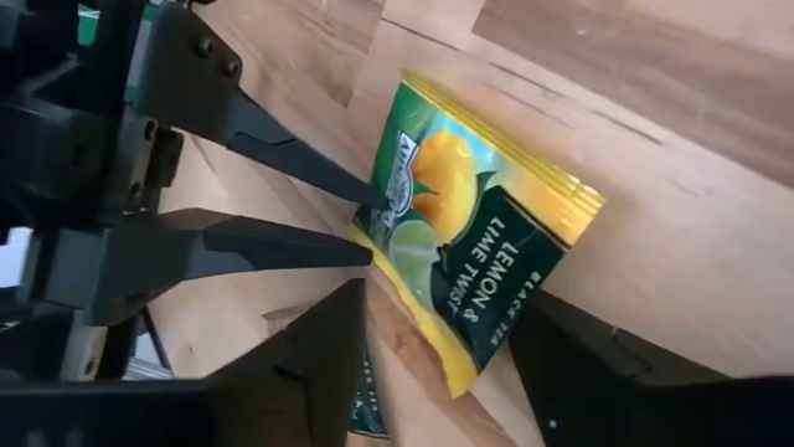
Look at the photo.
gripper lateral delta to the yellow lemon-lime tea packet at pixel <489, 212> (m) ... 0.012 right
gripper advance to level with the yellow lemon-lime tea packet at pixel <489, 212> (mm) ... 5
